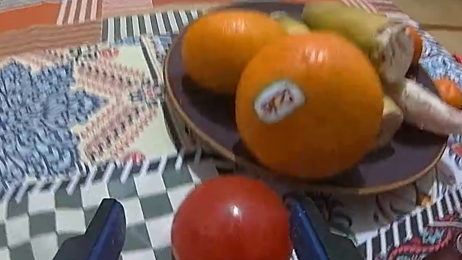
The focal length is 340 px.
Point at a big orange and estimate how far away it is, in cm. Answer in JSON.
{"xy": [307, 95], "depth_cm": 12.3}
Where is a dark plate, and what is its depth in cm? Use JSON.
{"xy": [412, 152], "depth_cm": 17.4}
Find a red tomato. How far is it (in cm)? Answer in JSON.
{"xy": [231, 242], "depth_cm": 11.2}
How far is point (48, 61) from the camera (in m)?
0.246
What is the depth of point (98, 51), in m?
0.256
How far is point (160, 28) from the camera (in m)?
0.629
